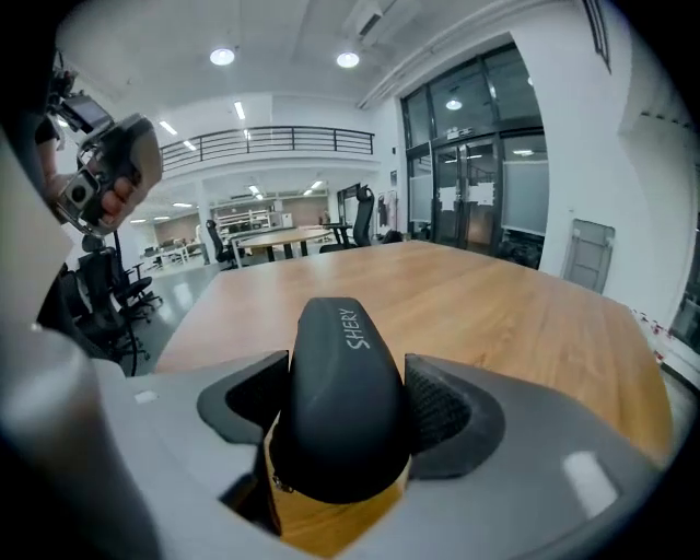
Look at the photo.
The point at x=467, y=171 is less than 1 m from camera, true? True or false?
False
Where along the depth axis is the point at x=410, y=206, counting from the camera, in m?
3.94 m
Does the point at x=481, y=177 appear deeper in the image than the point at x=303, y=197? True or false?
False
